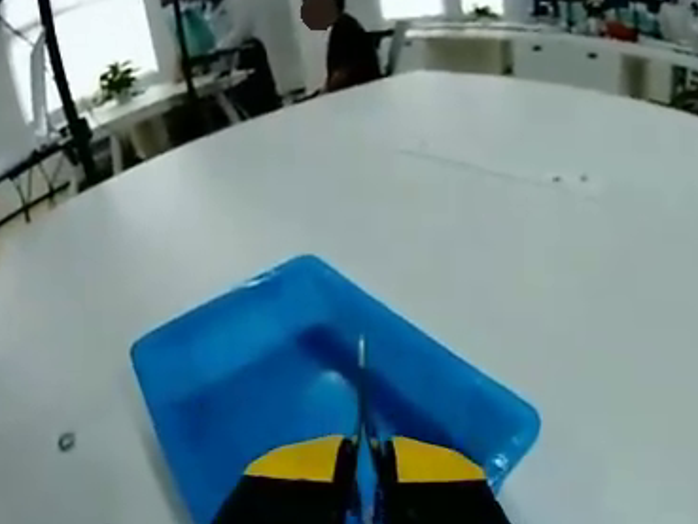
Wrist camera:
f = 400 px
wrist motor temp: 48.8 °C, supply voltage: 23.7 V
So is pixel (367,354) further from the camera than 9 centimeters, would you say? True or false?
=> True.
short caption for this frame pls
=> Gripper over a blue tray
Please report how much more distance separates the camera from pixel (487,61) than from pixel (173,133). I need it in cm. Use a full sentence.
=> Measured from the camera, pixel (487,61) sits behind pixel (173,133) by 70.4 centimeters.
At what distance from the camera does pixel (657,396) appear? I need it in cm. Use a full sentence.
=> Pixel (657,396) appears at a camera distance of 16.6 centimeters.
Tell me how much more distant pixel (672,235) is than the point at pixel (254,366). I need it in cm. Use a full sentence.
=> The additional distance from the camera to pixel (672,235), beyond the point at pixel (254,366), is 3.9 centimeters.
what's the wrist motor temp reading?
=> The wrist motor temp is 48.8 °C.
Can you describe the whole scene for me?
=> A black and yellow gripper is reaching over a blue plastic tray on a large white table. A small round object sits on the table to the left of the tray. In the background there's someone in dark clothing, a potted plant by a bright window, and white cabinets along the far side.
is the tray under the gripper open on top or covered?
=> It's open on top, with no lid.
